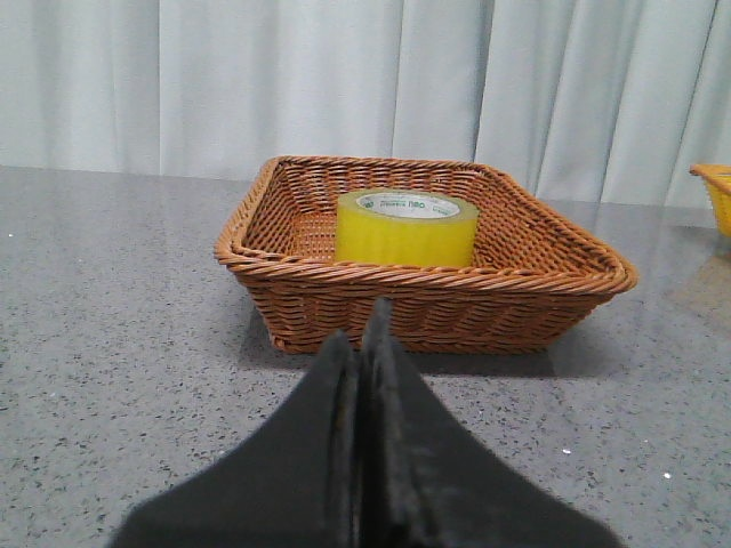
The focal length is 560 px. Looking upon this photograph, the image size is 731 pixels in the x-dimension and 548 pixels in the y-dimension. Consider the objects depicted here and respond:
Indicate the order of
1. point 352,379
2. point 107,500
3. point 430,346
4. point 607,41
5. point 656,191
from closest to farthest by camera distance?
point 352,379, point 107,500, point 430,346, point 607,41, point 656,191

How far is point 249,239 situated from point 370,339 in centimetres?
24.6

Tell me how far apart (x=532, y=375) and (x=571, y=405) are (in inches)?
1.24

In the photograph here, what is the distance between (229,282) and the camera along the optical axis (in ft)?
1.421

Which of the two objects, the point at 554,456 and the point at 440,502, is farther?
the point at 554,456

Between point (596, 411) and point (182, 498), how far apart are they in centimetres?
28.6

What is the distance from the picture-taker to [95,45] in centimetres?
71.6

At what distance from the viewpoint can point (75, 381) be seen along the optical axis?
11.64 inches

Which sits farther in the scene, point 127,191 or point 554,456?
point 127,191

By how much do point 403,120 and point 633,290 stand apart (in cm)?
39.1

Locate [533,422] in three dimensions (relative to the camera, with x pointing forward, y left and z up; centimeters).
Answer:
(28.8, -8.6, -8.9)

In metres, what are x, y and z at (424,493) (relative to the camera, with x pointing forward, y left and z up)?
(0.064, -0.007, -0.028)

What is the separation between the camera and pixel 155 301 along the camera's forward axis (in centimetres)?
39.5

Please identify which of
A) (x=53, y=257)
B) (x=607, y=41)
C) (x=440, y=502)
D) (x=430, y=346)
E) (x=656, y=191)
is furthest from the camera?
(x=656, y=191)

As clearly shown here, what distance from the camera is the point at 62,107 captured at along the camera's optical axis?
2.438 ft

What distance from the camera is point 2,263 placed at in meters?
0.445

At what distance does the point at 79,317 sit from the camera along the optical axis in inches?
14.33

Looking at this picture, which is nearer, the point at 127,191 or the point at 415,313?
the point at 415,313

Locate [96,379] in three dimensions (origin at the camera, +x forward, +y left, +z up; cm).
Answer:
(29.9, 14.3, -6.9)

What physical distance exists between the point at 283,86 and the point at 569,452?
605 millimetres

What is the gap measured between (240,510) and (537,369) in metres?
0.307

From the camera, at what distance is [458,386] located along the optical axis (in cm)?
31.4

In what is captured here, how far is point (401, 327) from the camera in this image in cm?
32.2
